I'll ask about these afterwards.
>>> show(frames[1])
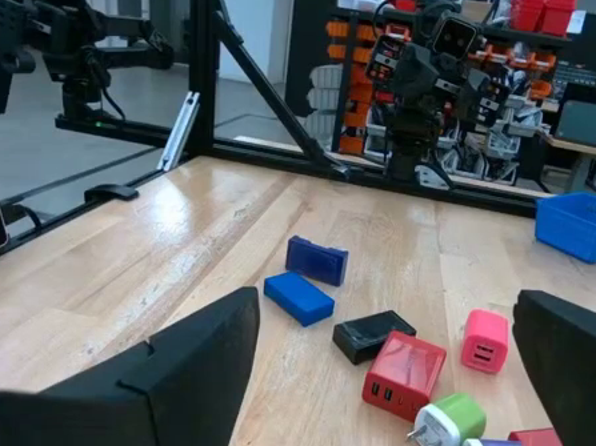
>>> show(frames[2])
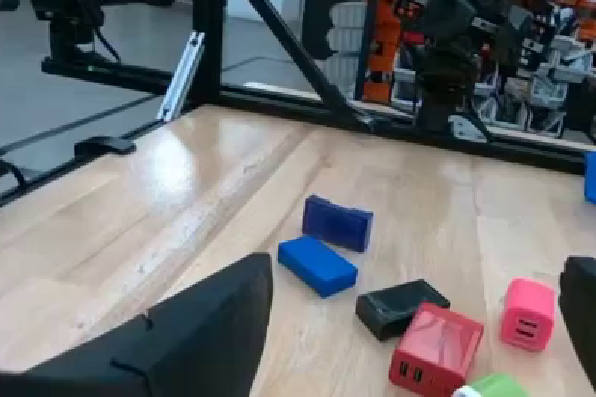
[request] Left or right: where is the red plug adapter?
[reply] Right.
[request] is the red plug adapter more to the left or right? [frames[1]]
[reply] Right.
